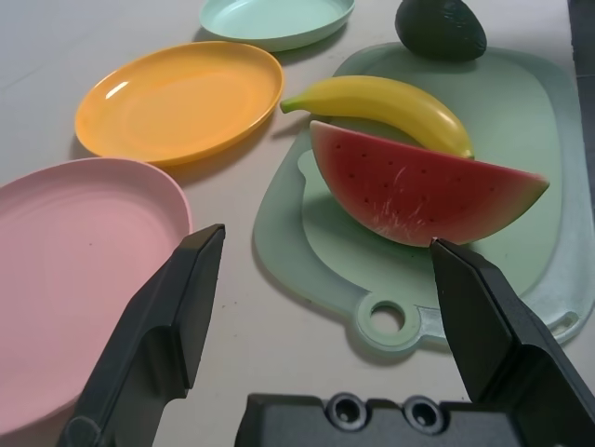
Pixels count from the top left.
What's nearer the camera in this picture, pixel x=513, y=359 or the watermelon at x=418, y=186? -> pixel x=513, y=359
Distance from camera to pixel x=588, y=232: does it exceed 100 millimeters? -> yes
At what distance from the camera does pixel x=309, y=22 appear? No need to be exact. -> 457 millimeters
